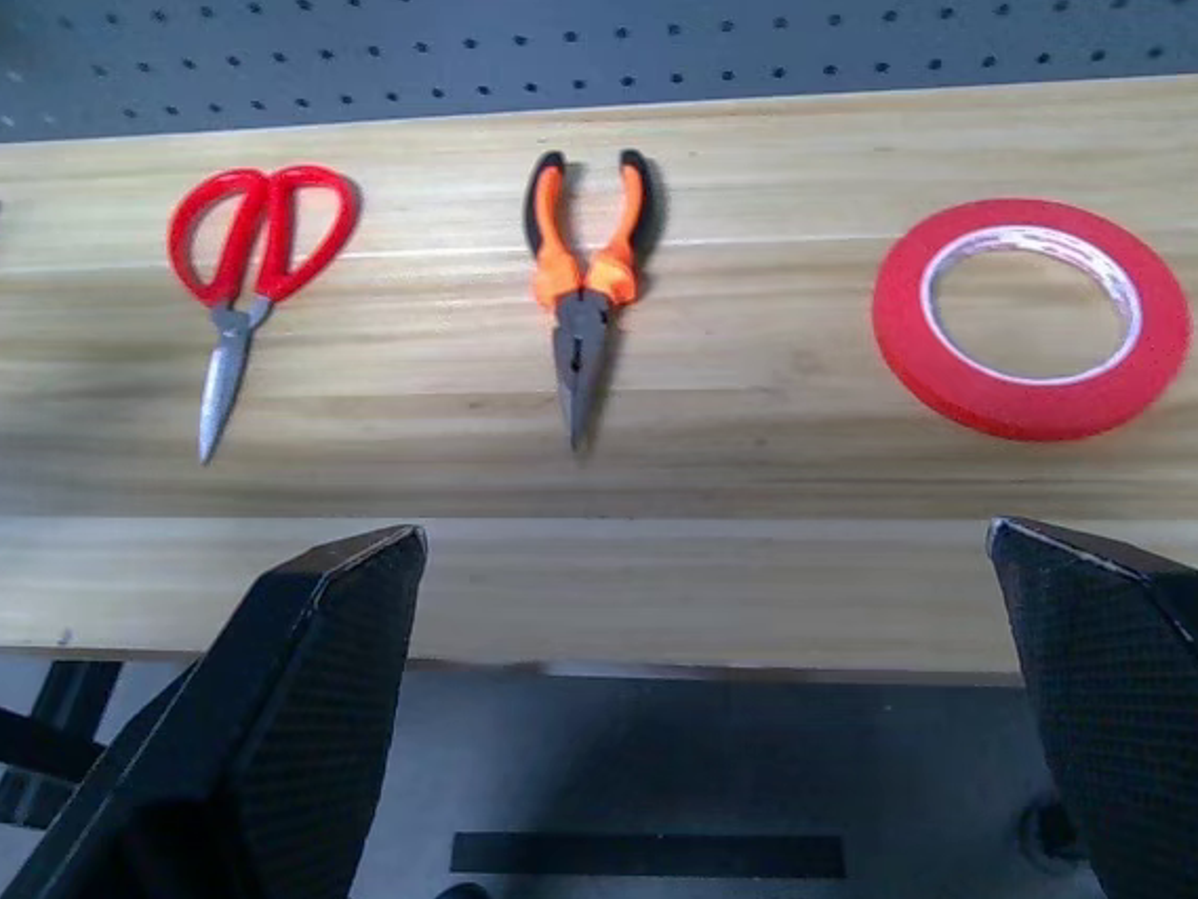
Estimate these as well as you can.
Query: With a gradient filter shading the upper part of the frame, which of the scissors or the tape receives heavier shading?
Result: the scissors
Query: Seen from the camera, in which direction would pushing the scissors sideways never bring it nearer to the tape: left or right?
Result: left
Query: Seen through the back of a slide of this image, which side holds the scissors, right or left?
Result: right
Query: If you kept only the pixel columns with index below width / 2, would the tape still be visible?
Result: no
